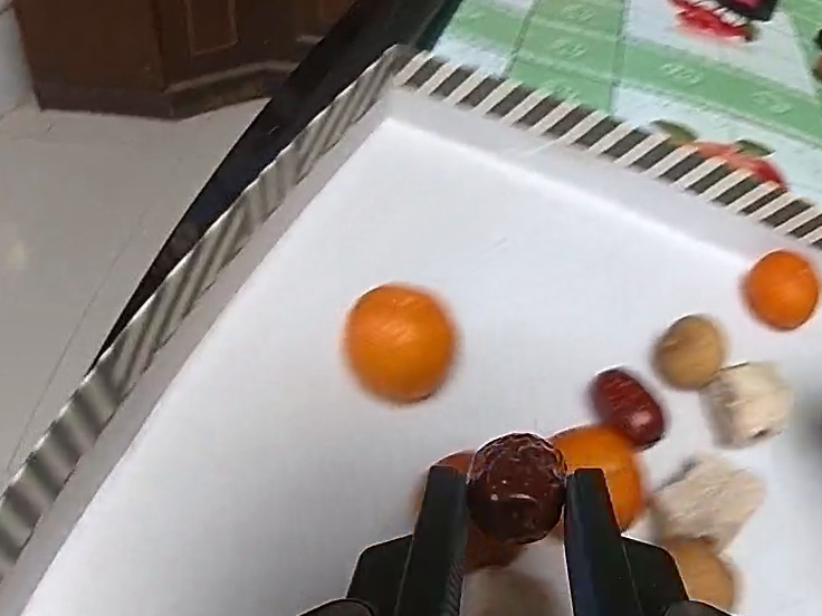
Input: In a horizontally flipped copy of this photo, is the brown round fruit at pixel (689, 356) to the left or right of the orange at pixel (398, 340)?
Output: Left
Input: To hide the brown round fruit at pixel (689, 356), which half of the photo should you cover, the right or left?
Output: Right
